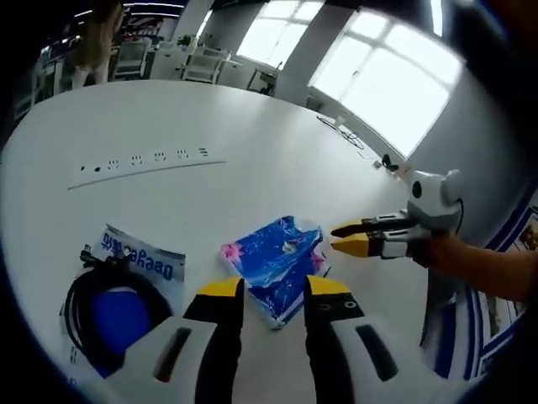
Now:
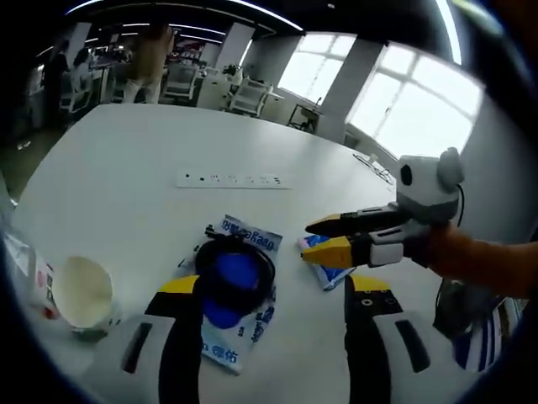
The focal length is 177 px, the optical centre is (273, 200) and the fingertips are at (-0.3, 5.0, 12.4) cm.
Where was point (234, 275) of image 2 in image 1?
[116, 327]
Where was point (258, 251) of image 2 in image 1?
[147, 283]
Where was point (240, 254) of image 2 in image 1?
[127, 289]
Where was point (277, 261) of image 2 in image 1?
[182, 292]
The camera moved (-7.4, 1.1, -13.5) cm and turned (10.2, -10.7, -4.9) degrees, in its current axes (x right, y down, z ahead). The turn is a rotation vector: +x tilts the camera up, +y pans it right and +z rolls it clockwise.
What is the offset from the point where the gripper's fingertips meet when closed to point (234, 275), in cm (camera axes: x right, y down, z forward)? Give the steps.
Match in image 1: (116, 327)
Lens distortion: too large to triangulate
Depth ≈ 21.2 cm
Right of the camera ≈ -5.2 cm
Down from the camera ≈ 9.8 cm
Offset = (right, down, depth) - fingertips = (-5.2, 9.8, 21.2) - (-0.3, 5.0, 12.4) = (-4.9, 4.8, 8.8) cm
Is that point where the fingertips would close? no
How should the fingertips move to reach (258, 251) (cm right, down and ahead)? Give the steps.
Match in image 1: (147, 283)
Lens distortion: too large to triangulate
Depth ≈ 25.5 cm
Right of the camera ≈ -2.3 cm
Down from the camera ≈ 7.6 cm
Offset = (right, down, depth) - fingertips = (-2.3, 7.6, 25.5) - (-0.3, 5.0, 12.4) = (-2.0, 2.6, 13.1) cm
Is that point where the fingertips would close? no
